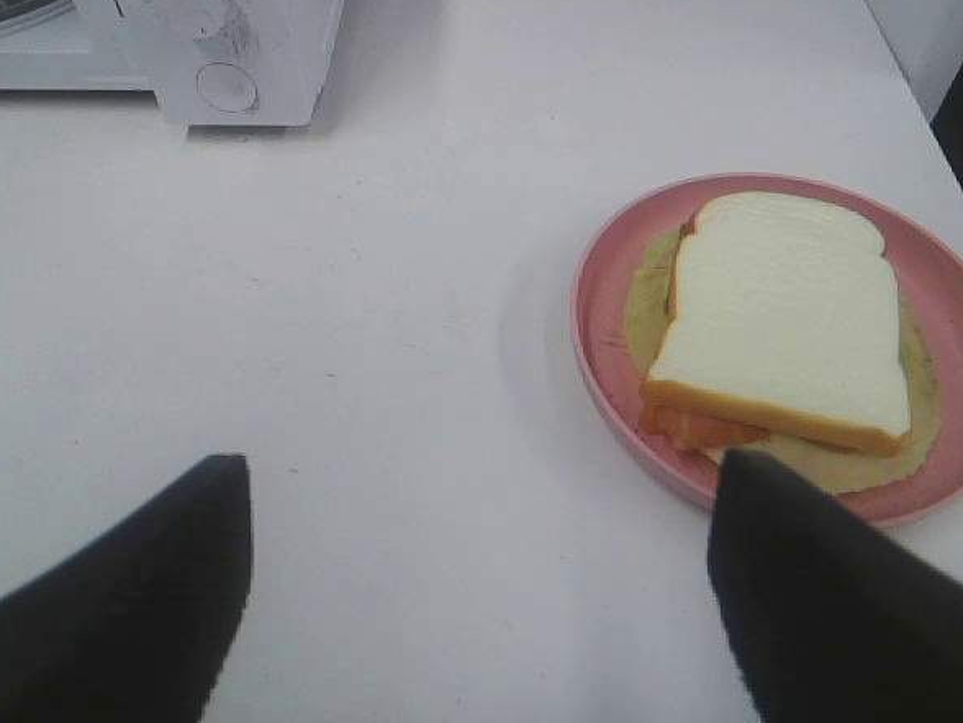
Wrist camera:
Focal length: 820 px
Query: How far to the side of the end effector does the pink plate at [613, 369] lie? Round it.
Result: Probably 7 cm right.
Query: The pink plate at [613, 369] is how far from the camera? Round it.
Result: It's about 41 cm away.
